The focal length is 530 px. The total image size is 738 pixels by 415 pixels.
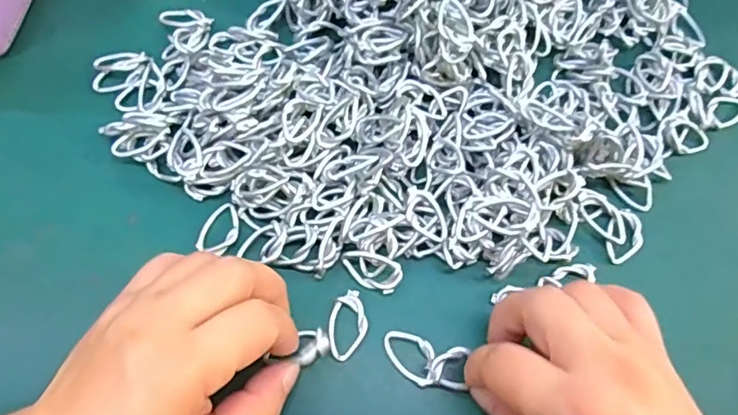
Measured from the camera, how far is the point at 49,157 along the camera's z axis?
0.29 m

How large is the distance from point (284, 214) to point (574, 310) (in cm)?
14.9

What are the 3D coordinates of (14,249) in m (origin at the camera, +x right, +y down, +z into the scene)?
(-0.186, 0.022, 0.276)

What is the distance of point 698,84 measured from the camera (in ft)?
1.07

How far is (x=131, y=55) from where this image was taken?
0.32m

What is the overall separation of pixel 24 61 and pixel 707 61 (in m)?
0.43

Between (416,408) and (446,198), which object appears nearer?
(416,408)

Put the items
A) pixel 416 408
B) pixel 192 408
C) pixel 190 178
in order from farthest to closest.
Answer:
1. pixel 190 178
2. pixel 416 408
3. pixel 192 408

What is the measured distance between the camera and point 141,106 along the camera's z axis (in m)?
0.31

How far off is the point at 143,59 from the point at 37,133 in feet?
0.24

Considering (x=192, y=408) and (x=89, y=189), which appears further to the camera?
(x=89, y=189)

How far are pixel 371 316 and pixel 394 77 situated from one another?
13.7 cm

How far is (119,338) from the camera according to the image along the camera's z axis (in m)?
0.20

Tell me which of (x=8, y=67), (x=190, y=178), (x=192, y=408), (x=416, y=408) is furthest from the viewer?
(x=8, y=67)

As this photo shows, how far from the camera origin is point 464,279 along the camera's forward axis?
277mm

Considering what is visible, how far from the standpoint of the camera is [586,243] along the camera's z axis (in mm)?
290

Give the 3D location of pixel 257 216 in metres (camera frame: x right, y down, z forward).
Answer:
(-0.060, 0.005, 0.282)

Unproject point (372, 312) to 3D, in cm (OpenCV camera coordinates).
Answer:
(0.2, 5.4, 26.7)

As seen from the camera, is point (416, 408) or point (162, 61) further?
point (162, 61)

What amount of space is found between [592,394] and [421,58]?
198mm

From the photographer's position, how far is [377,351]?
260mm

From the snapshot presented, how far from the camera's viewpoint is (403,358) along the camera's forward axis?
0.26m

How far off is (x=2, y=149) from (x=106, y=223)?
7.8cm
